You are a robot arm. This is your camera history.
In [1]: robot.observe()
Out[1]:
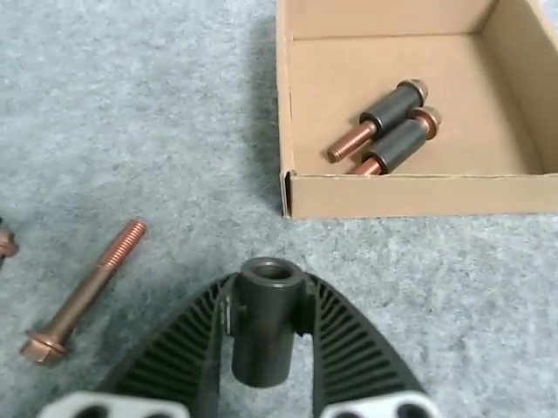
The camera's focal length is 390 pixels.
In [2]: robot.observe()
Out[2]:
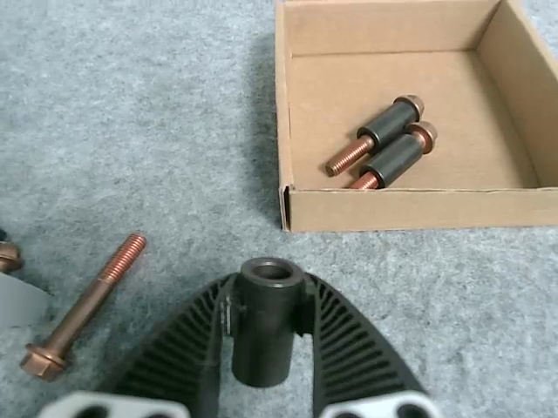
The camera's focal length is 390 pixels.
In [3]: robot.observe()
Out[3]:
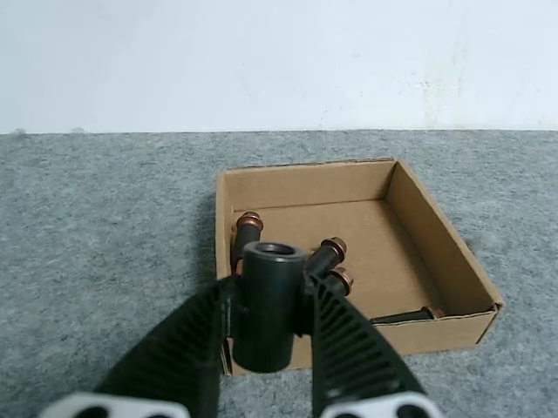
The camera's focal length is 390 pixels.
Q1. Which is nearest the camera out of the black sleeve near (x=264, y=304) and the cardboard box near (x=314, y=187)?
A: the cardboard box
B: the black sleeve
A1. B

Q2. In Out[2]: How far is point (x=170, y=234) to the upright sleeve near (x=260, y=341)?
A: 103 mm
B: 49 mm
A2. A

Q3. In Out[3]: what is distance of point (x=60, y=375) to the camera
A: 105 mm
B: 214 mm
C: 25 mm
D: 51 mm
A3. B

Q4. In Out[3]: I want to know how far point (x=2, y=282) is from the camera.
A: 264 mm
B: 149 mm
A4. A

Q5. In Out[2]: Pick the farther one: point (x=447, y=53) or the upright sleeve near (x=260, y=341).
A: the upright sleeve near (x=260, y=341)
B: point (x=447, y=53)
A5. B

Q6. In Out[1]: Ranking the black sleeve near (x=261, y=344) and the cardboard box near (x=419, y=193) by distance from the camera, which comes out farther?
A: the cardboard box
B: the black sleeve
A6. A

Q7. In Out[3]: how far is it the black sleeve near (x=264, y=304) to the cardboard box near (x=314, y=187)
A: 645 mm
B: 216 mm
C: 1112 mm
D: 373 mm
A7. B

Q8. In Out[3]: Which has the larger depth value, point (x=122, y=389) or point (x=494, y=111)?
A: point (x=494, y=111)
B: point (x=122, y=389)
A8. A

